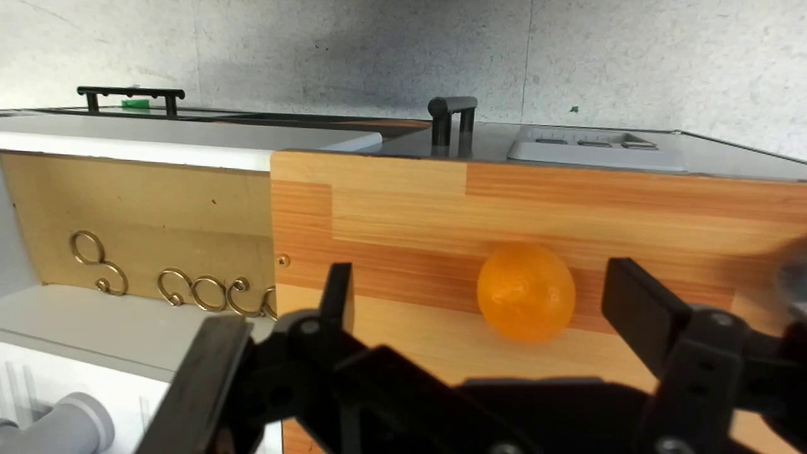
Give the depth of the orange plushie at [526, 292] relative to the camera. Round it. It's 21 cm away.
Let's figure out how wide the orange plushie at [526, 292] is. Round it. It's about 5 cm across.
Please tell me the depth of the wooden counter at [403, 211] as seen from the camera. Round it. I'd say 23 cm.
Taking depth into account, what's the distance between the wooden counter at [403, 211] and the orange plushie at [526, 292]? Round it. It's about 7 cm.
